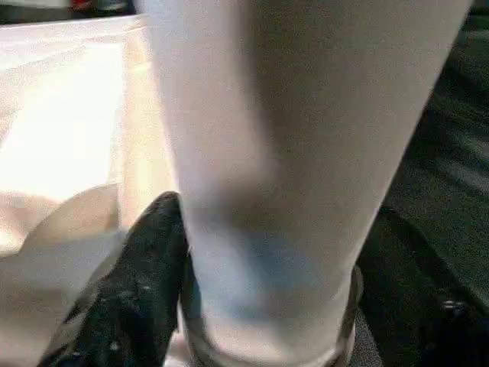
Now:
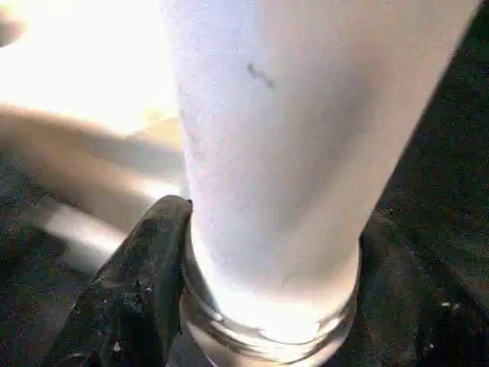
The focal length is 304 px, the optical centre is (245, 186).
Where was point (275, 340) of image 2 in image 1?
out of view
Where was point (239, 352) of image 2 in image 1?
out of view
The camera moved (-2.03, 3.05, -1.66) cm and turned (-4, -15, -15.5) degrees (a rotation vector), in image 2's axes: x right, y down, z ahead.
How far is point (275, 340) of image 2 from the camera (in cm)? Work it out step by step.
Match in image 1: out of view, so can't triangulate
Estimated depth ≈ 8.1 cm
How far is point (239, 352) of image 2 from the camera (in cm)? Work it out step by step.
Match in image 1: out of view, so can't triangulate
Estimated depth ≈ 8.4 cm
